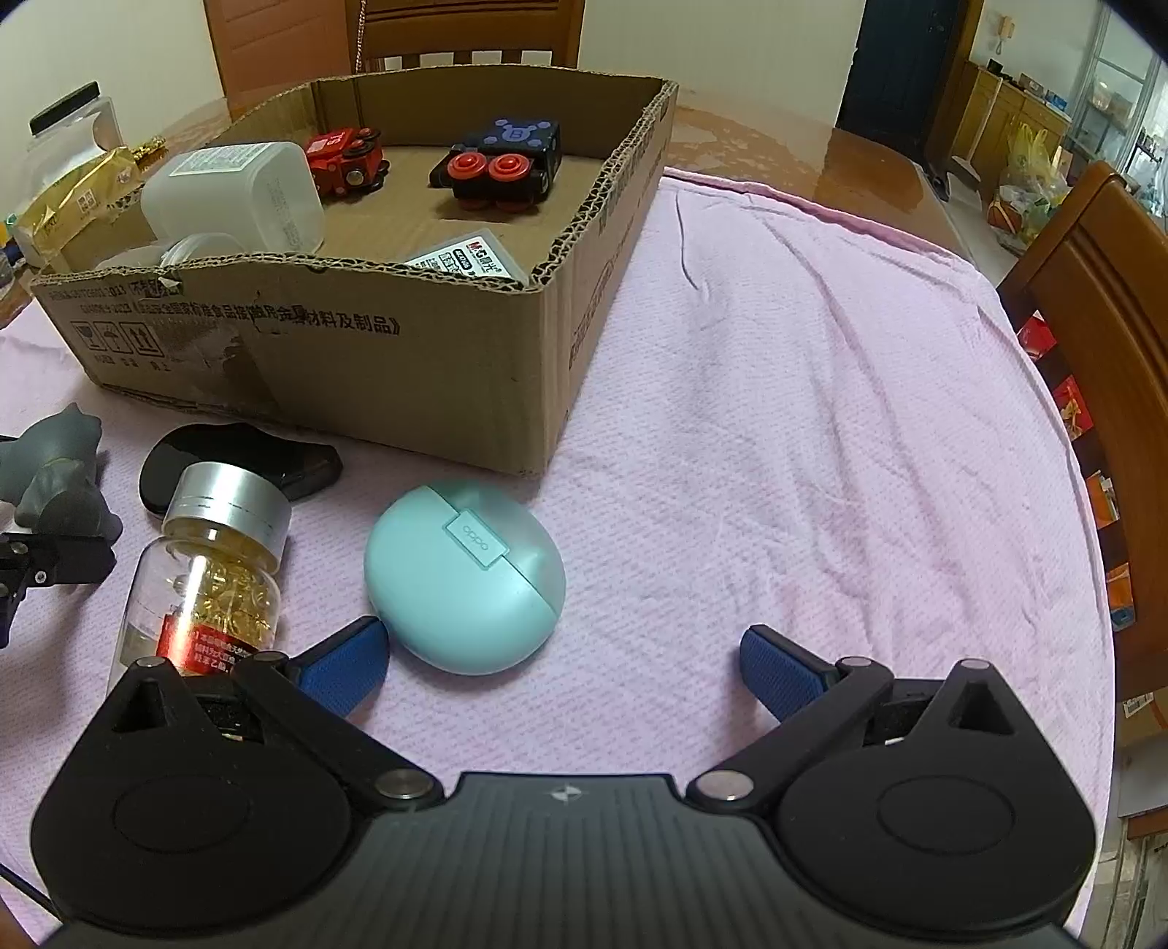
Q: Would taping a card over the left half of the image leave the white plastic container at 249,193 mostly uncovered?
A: no
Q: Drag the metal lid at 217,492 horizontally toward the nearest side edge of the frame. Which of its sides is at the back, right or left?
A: right
